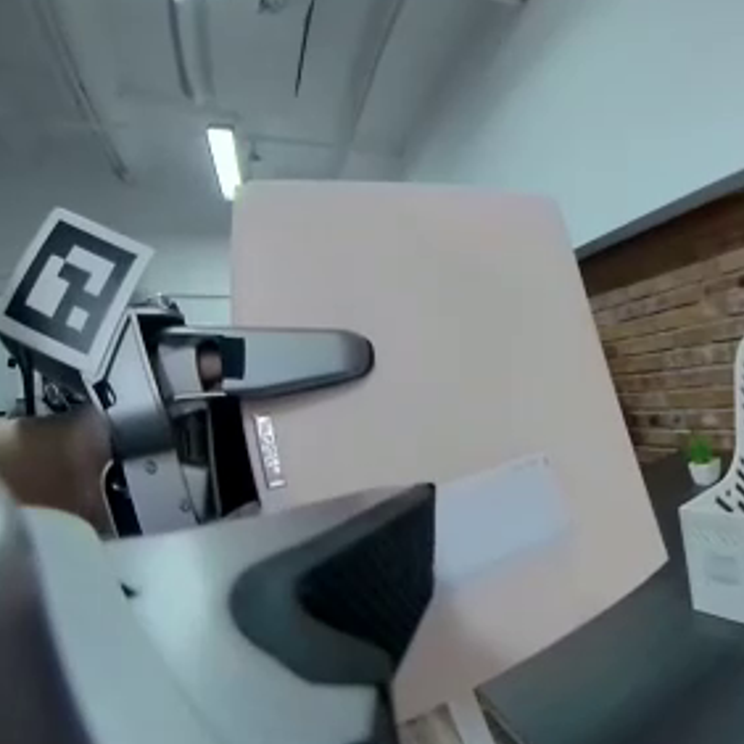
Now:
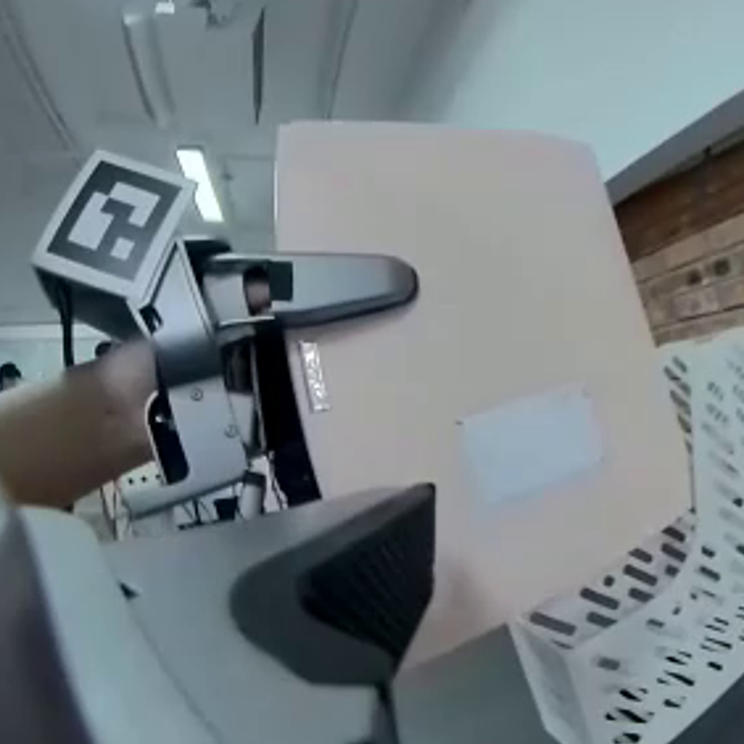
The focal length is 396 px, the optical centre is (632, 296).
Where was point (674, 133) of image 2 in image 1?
[742, 168]
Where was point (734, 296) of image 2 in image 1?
out of view
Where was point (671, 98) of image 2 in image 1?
[740, 139]
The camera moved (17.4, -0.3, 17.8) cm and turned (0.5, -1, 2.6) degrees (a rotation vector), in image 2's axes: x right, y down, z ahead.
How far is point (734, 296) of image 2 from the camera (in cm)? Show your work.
Same point in image 1: out of view, so can't triangulate
Estimated depth ~ 74.8 cm
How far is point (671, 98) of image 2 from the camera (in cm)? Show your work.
Same point in image 1: (740, 139)
Lens distortion: too large to triangulate
Estimated depth ~ 67.6 cm
